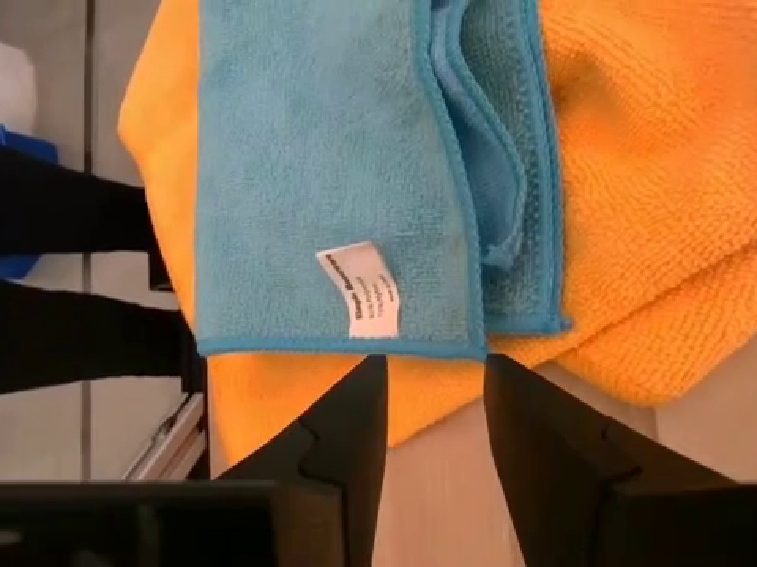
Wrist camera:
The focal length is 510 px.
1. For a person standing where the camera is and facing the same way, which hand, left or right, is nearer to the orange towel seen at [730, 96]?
Right.
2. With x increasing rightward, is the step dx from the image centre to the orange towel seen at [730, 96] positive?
Yes.
